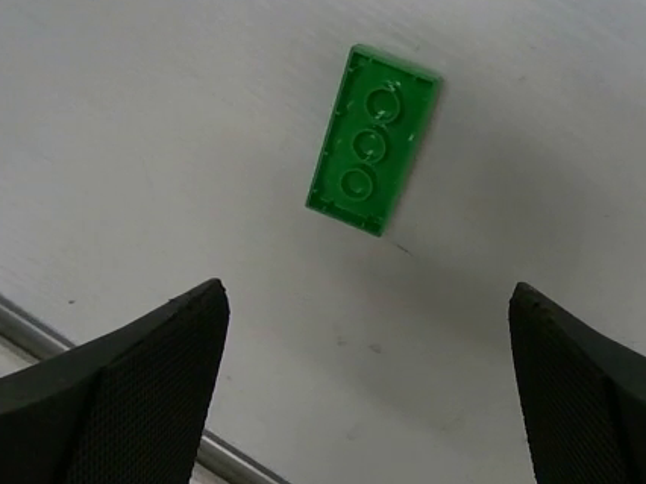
<question>Along the gripper's forward direction, how far do the fingertips have left to the green brick near <385, 97>?
A. 8.7cm B. 18.7cm</question>
<answer>A.</answer>
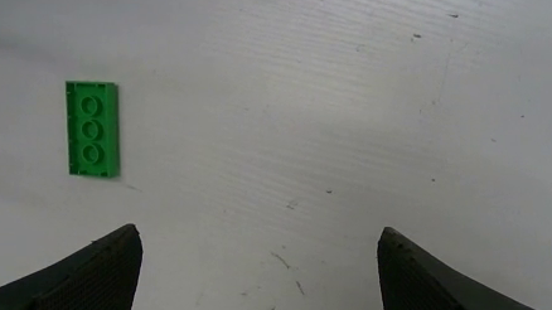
<question>Along the gripper's forward direction, how far do the fingertips have left to the green brick near <92, 102>?
A. 16.8cm B. 62.6cm C. 26.1cm D. 40.4cm</question>
<answer>A.</answer>
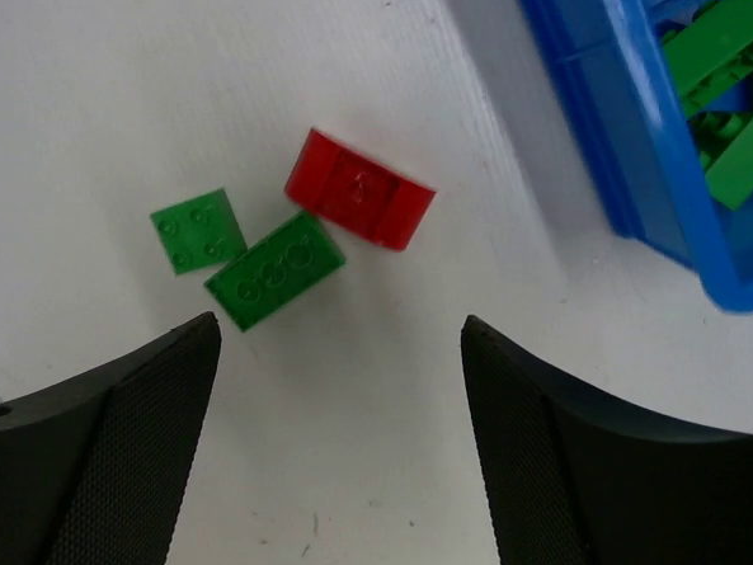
<question>Along the gripper's forward direction, how far do the fingertips have left to the green brick near <299, 253>?
A. 7.3cm B. 10.7cm</question>
<answer>A.</answer>
